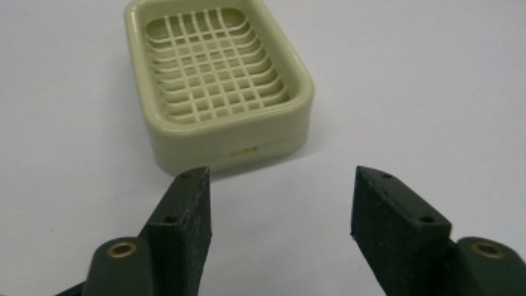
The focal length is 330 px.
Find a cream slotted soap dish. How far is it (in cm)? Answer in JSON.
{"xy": [230, 135], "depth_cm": 15.2}
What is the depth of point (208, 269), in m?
0.143
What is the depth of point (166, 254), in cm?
7.3
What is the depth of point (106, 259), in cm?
6.5
